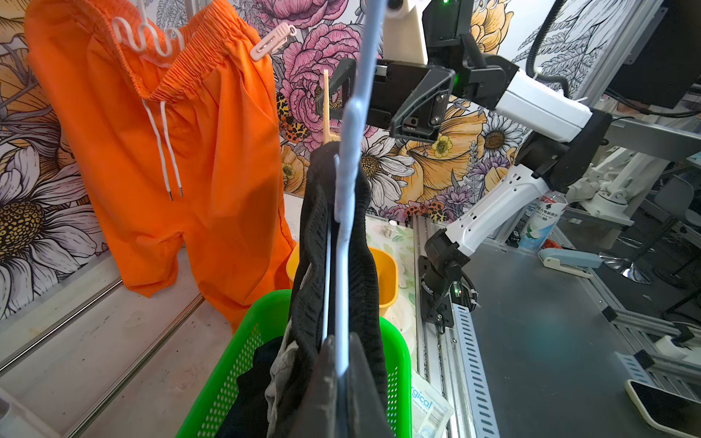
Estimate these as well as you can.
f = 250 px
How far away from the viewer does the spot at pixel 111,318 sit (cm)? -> 45.1cm
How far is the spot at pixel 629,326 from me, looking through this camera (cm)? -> 63.0cm
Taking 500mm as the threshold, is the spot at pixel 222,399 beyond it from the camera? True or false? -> False
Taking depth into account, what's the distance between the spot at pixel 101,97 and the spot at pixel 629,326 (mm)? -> 1216mm
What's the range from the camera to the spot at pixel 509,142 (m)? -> 0.709m
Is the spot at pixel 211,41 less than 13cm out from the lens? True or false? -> False
